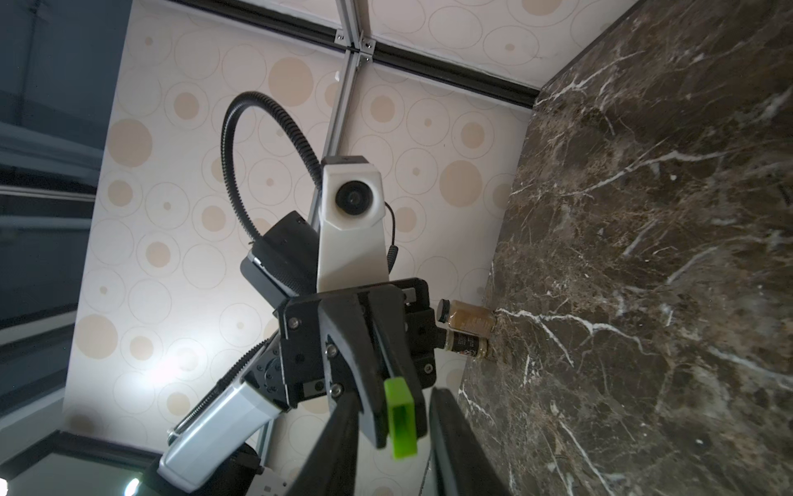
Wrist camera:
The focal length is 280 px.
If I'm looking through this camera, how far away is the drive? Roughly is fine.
0.09 m.
